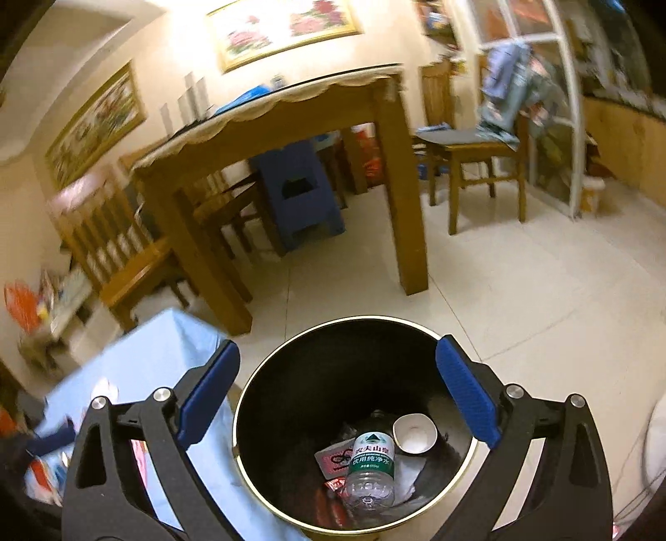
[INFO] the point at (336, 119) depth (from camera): 58.8 centimeters
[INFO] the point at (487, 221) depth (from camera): 116.3 centimeters
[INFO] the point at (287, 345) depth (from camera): 30.2 centimeters
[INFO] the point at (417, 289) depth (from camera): 92.8 centimeters
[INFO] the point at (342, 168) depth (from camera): 189.1 centimeters
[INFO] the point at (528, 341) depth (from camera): 60.2 centimeters
